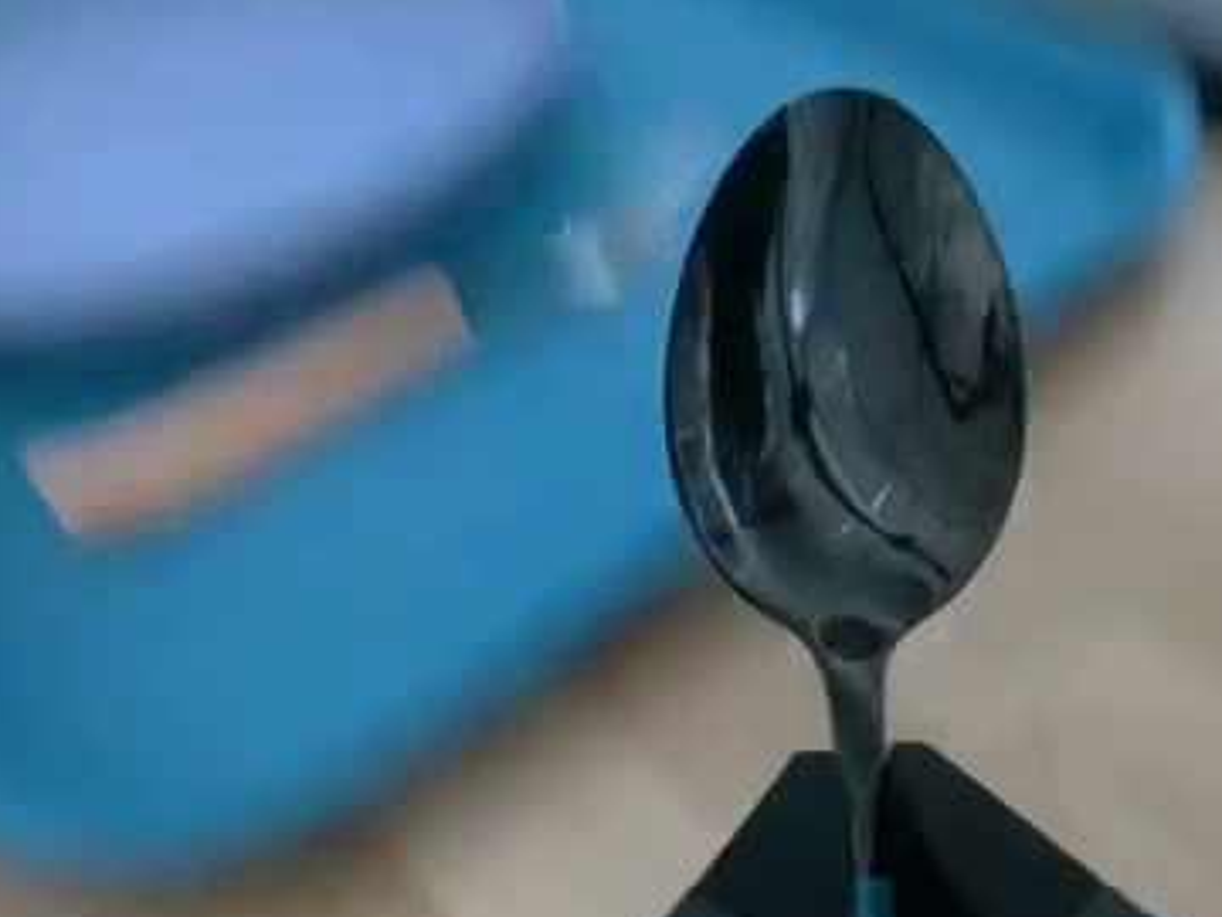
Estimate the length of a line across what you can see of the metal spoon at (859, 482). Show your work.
True size ≈ 3.3 cm
Edge pixels: (677, 482), (1016, 482)
Apparent size = 1016 − 677 = 339 px
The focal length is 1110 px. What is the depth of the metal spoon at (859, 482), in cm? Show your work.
Distance from the camera = focal length × true size / apparent size = 1110 × 3.3 / 339 = 10.8 cm
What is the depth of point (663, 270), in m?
0.288
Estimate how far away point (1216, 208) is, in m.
0.286
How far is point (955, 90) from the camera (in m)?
0.330
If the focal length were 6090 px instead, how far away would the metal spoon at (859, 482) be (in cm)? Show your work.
Distance from the camera = focal length × true size / apparent size = 6090 × 3.3 / 339 = 59.3 cm
